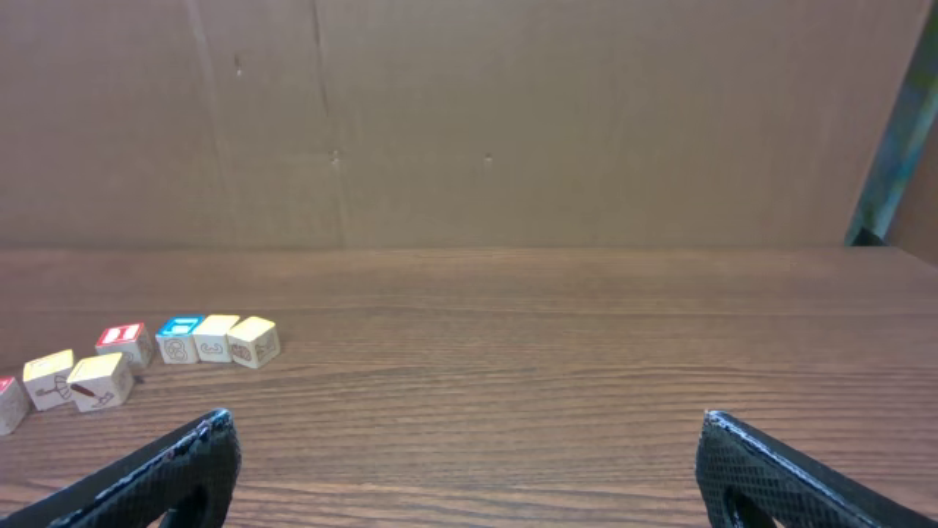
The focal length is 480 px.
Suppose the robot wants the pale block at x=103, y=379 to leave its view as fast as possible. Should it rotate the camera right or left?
Right.
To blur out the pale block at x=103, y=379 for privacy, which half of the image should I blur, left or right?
Left.
